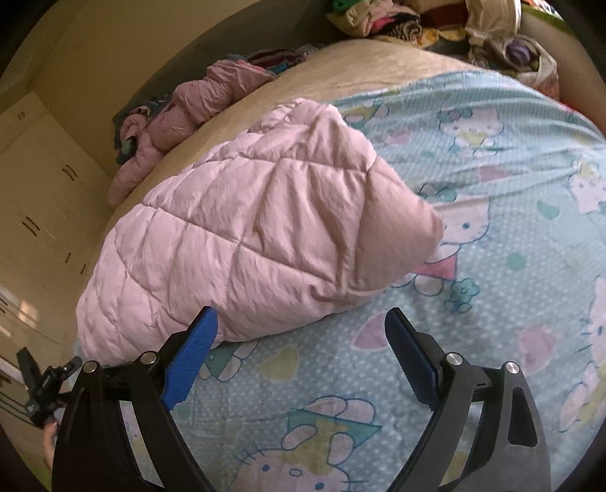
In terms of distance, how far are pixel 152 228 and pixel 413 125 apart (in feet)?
1.012

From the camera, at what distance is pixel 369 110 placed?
0.279 meters

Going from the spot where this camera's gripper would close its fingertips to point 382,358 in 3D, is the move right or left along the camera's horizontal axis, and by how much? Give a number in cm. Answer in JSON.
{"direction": "right", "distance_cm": 5.3}

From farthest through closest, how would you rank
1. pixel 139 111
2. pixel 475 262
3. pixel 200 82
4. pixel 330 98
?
pixel 139 111, pixel 200 82, pixel 330 98, pixel 475 262

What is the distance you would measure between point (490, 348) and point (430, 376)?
0.263 feet

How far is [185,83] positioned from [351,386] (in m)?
1.436

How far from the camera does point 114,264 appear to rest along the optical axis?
221 mm

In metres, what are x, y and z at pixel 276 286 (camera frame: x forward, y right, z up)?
(0.139, -0.015, -0.023)

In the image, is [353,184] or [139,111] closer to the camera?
[353,184]

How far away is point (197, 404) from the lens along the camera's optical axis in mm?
175

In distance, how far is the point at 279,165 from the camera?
16.9cm

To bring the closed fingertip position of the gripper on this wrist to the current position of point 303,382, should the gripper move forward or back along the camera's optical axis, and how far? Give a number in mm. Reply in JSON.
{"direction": "forward", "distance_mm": 22}

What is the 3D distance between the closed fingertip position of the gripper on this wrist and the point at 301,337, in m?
0.057

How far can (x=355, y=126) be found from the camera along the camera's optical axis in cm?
27.6

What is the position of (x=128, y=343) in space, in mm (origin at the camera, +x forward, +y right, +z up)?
(183, -186, -101)

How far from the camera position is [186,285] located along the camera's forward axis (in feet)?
0.516

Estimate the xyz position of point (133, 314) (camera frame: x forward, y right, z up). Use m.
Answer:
(0.171, -0.158, -0.062)

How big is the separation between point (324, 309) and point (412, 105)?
0.279m

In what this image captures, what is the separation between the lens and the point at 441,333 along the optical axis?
122mm

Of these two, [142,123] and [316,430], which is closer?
[316,430]

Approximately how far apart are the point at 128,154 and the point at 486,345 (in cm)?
177.0

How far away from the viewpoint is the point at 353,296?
0.136 m

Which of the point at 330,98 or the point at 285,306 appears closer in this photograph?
the point at 285,306

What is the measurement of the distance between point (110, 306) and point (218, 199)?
0.543ft

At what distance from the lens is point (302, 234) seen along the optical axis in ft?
0.461

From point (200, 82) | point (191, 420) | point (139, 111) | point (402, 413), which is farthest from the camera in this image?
point (139, 111)

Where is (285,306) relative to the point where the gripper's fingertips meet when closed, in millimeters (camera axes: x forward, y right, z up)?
(8, -11, 2)
